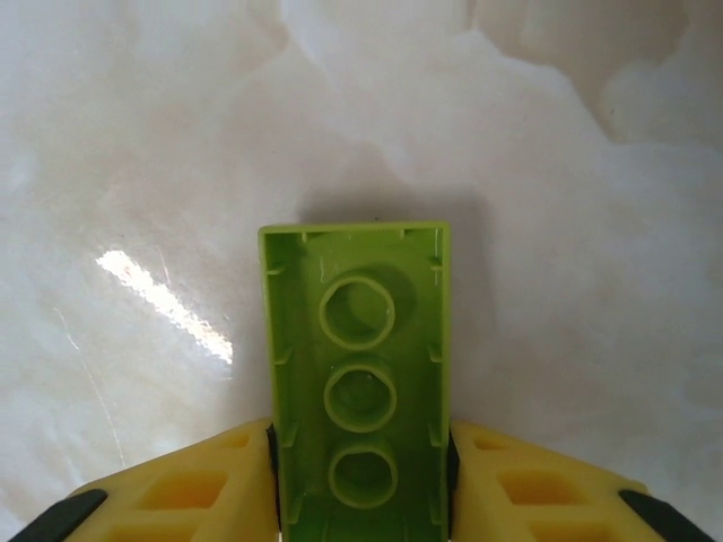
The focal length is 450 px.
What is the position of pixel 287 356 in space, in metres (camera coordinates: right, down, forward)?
(-0.014, 0.015, 0.083)

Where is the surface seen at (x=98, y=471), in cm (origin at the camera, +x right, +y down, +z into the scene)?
(-6.1, 4.5, 10.2)

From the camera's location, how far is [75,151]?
8.9 cm

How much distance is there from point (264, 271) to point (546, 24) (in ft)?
0.224

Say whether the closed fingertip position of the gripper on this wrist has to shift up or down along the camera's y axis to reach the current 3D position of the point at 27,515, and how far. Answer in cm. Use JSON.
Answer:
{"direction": "down", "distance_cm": 2.2}

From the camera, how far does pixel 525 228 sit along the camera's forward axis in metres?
0.087

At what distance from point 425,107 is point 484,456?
6.3 centimetres

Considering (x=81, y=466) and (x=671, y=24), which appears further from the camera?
(x=81, y=466)

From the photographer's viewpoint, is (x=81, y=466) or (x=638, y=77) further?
(x=81, y=466)

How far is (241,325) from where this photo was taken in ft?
0.308

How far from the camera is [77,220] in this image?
0.301ft

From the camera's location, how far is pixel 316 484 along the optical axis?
90mm

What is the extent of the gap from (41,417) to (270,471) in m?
0.061

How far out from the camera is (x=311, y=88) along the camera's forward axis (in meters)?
0.085

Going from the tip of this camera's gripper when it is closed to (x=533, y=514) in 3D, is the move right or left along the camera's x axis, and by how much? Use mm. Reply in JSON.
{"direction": "right", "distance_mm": 22}

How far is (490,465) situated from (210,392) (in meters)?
0.060

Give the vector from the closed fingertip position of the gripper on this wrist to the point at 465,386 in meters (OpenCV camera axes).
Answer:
(0.021, -0.012, 0.001)

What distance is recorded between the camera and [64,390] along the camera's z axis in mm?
99

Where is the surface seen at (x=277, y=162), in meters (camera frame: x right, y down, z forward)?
(-0.017, -0.022, 0.088)

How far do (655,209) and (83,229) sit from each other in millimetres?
116

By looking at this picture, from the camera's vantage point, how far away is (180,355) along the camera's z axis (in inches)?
3.78

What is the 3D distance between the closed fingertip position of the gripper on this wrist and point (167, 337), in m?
0.048

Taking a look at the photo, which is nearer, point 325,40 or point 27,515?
point 325,40

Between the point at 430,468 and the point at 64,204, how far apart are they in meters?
0.092

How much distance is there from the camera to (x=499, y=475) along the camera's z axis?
0.223ft
